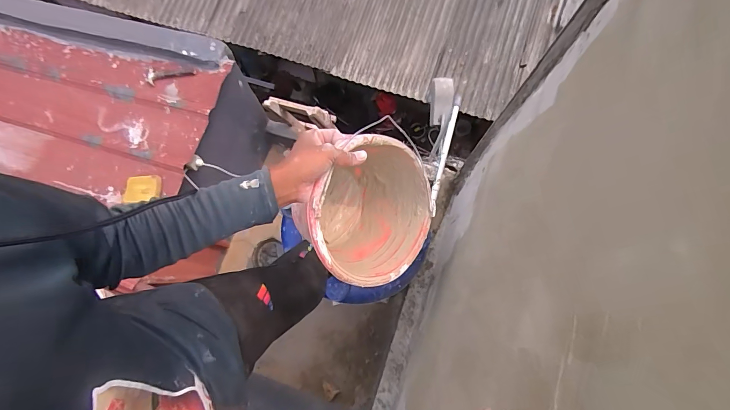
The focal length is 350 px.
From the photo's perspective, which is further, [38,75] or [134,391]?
[38,75]

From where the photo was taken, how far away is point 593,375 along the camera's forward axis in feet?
1.44

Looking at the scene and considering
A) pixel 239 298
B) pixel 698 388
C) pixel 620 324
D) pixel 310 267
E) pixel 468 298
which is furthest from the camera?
pixel 468 298

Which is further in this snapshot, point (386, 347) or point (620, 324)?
point (386, 347)

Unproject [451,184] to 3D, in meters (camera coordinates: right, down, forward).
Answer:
(0.512, -0.122, 2.092)

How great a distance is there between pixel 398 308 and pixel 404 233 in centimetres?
153.3

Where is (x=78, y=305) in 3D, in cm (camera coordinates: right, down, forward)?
(-20.1, 7.0, 24.8)

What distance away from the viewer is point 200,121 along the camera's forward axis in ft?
5.11

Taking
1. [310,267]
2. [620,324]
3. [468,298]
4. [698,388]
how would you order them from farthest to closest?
[468,298] → [310,267] → [620,324] → [698,388]

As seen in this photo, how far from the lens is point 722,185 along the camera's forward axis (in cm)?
34.6

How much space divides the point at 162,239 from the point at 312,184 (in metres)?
0.20

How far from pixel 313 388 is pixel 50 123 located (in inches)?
73.94

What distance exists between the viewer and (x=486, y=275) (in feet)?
3.32

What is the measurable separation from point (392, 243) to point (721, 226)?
0.43 m

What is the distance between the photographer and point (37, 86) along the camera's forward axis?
170.7 centimetres

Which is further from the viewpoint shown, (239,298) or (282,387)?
(282,387)

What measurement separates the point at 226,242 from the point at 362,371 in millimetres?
1143

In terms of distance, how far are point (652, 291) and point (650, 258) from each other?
0.125ft

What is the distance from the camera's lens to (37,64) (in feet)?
5.70

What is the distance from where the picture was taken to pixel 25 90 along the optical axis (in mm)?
1707

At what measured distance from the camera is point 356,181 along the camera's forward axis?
2.323 ft

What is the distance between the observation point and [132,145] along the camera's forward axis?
156.7cm

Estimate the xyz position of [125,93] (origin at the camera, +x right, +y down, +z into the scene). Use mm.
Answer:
(-1098, -510, 1621)
